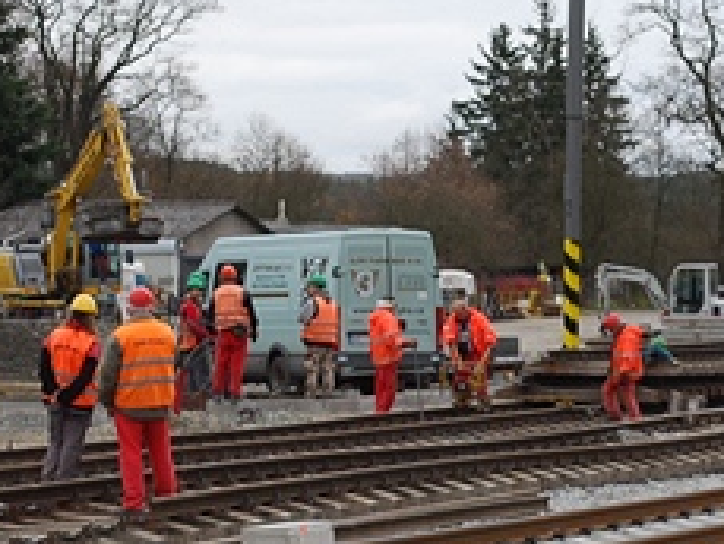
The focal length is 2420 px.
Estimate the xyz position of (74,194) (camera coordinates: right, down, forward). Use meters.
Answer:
(-5.13, -1.38, 43.70)

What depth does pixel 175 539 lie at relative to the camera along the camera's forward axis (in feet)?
51.7

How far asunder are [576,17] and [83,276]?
17.8 meters

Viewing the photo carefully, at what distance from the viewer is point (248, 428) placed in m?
25.5

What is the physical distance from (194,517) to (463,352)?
483 inches

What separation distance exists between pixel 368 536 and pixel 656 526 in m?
2.25

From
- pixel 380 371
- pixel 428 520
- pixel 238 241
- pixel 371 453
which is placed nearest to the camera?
pixel 428 520

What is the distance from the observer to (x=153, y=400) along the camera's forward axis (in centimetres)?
1686

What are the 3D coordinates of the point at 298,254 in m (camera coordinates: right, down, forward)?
(-0.86, -0.24, 33.33)

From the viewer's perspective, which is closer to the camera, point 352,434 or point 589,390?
point 352,434

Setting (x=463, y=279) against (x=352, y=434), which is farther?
(x=463, y=279)

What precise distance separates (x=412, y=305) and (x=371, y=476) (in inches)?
547

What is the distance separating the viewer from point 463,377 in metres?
28.5

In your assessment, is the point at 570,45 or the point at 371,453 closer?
the point at 371,453

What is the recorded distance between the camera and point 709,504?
17715 mm

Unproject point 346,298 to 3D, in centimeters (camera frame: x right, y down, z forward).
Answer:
(-21, 36, 3260)

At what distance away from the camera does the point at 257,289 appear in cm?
3358

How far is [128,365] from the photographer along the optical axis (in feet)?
55.4

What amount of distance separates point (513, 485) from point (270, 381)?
13.7 meters

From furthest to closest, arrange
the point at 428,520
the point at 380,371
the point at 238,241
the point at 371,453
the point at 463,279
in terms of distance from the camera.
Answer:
1. the point at 463,279
2. the point at 238,241
3. the point at 380,371
4. the point at 371,453
5. the point at 428,520

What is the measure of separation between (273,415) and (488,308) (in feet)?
166

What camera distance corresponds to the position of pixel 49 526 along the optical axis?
54.5ft

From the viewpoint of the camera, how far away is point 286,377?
109 feet
